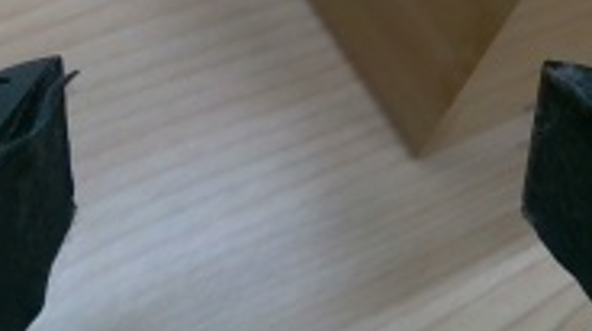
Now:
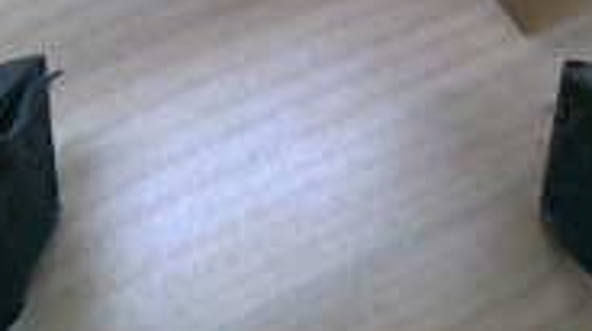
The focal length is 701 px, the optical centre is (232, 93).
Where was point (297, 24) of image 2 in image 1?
[227, 133]
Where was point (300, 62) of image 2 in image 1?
[228, 161]
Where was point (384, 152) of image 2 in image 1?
[283, 229]
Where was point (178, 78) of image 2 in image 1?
[139, 170]
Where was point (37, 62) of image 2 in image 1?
on the gripper
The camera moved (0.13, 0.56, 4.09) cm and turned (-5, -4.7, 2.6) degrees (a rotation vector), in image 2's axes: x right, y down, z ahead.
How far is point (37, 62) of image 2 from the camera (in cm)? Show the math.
In image 1: it moves with the camera, so can't triangulate
Estimated depth ≈ 8.9 cm
